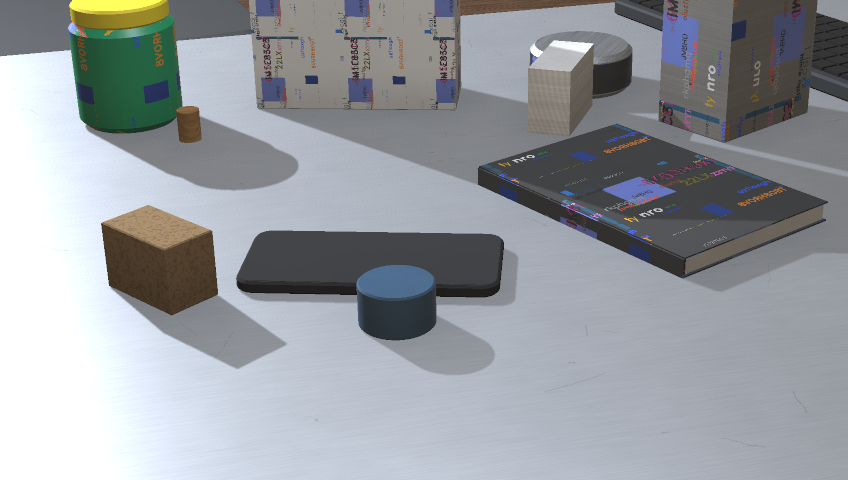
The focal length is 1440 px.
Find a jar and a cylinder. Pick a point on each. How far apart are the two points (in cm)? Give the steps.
Jar: pixel (125, 64), depth ~ 110.1 cm
Cylinder: pixel (189, 124), depth ~ 110.1 cm
Gap across the image ~ 6.7 cm
Depth gap = 110.1 - 110.1 = 0.0 cm
Distance = sqrt(gap across the image**2 + depth gap**2) = sqrt(6.7**2 + 0.0**2) = 6.7 cm
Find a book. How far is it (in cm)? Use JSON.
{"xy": [652, 198], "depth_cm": 95.2}
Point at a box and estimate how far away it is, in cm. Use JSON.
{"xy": [160, 259], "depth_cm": 83.2}
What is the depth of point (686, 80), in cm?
109.1
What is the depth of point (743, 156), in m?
1.054
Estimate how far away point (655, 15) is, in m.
1.350
